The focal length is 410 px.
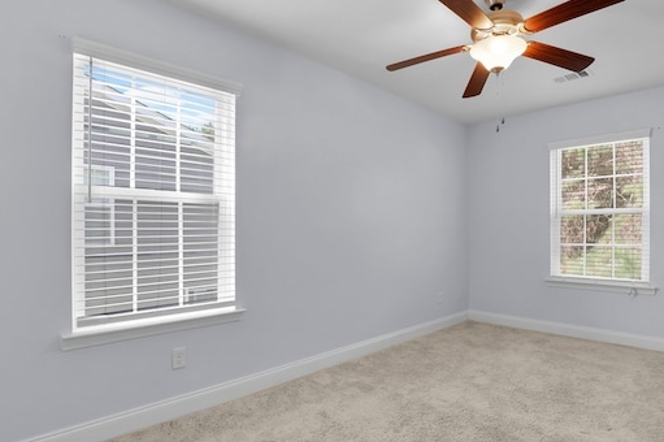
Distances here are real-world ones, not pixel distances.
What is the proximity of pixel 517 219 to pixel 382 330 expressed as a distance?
2.16 meters

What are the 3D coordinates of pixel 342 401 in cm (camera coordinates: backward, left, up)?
(-276, -7, -123)

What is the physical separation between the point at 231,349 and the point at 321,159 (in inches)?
64.9

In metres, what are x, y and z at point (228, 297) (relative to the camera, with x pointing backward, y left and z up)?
(-2.88, 0.71, -0.53)

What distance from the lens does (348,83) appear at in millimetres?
3763

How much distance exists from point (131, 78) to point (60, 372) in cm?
165

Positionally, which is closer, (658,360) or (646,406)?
(646,406)

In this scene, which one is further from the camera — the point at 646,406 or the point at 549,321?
the point at 549,321

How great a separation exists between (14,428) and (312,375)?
1.85m

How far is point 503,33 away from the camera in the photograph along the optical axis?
2.24m

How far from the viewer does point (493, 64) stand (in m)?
2.36

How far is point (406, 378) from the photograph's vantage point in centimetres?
315

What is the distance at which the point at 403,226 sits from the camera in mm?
4316

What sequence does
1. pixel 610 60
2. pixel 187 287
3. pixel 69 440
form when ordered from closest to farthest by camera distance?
pixel 69 440
pixel 187 287
pixel 610 60

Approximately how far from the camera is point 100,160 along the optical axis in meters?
2.38

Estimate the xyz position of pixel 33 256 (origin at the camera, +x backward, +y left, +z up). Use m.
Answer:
(-2.15, 1.47, -0.18)

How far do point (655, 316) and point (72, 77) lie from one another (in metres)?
4.99

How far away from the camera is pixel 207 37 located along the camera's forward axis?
2829 mm

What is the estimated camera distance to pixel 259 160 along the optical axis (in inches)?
121

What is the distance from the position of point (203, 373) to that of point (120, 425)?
53 cm

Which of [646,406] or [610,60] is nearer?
[646,406]

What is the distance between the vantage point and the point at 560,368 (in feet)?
10.8

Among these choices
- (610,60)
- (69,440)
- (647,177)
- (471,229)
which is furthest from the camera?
(471,229)
